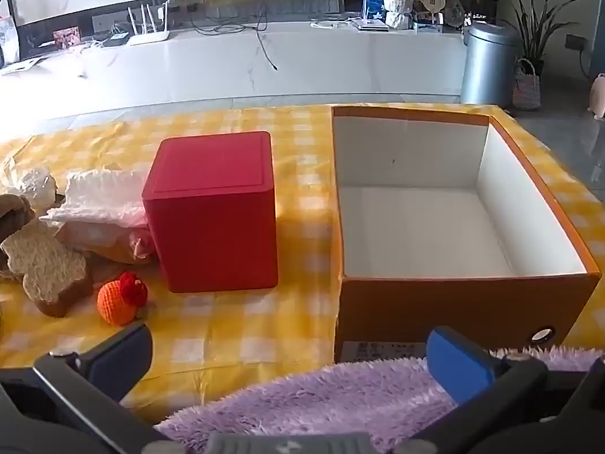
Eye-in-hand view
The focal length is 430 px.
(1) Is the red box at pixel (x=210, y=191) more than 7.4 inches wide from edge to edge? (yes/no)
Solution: No
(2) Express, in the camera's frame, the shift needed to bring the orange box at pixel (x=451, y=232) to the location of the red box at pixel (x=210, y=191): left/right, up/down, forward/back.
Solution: 10.3 inches to the left, 1.4 inches up, 5.1 inches back
